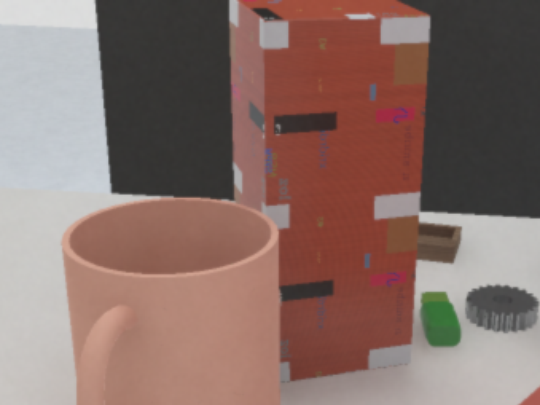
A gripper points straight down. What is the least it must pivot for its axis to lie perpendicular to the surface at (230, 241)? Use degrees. 90 degrees.
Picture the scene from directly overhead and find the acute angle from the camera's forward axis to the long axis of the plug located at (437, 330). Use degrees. 1 degree.
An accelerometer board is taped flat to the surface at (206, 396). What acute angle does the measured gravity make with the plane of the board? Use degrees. 0 degrees.
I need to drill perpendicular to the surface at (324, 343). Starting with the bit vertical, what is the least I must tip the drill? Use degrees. 90 degrees.
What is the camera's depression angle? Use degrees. 20 degrees.
